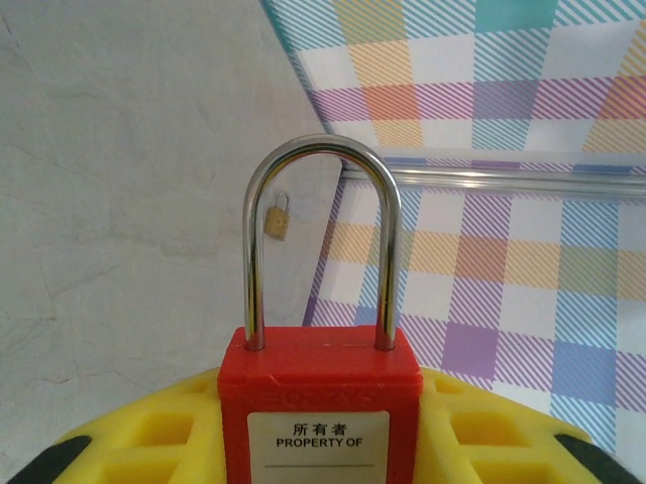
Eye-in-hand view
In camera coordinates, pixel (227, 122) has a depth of 0.464 m.
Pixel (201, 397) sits 0.076 m from the camera.
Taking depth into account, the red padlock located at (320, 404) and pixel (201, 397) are 0.023 m apart.
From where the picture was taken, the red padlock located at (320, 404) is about 0.074 m away.
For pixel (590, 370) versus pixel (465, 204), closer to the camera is pixel (590, 370).
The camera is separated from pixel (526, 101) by 0.596 m.
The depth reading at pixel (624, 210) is 0.703 m.
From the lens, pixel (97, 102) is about 0.309 m away.
